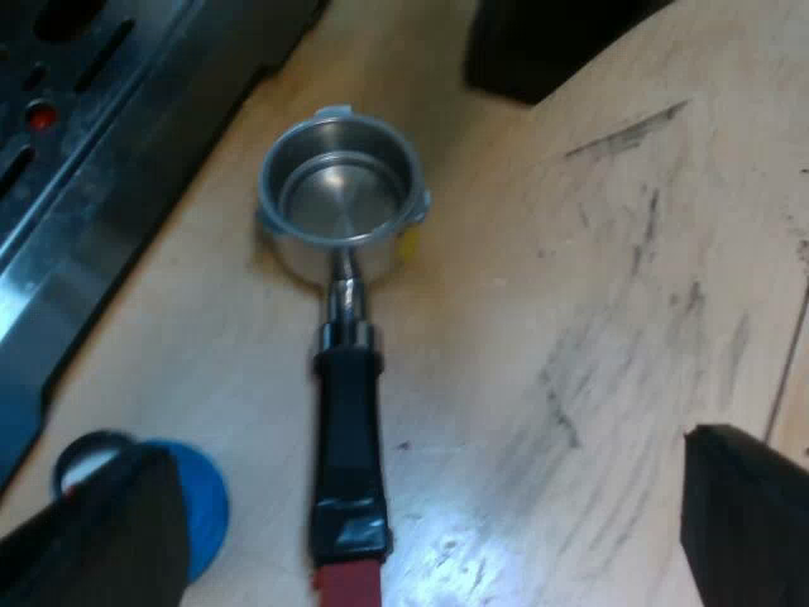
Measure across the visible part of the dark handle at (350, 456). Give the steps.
Physical span ≈ 7.2 cm
Edge pixels: (350, 347), (350, 560)
Span in the image = 560 - 347 = 213 px
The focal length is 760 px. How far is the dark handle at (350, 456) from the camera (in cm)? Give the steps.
Distance from the camera = focal length * physical span / span in the image = 760 * 7.2 / 213 = 25.7 cm
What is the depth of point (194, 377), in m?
0.286
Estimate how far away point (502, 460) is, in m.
0.283
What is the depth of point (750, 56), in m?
0.371
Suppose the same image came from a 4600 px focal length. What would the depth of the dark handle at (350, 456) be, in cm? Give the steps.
Distance from the camera = focal length * physical span / span in the image = 4600 * 7.2 / 213 = 155.5 cm
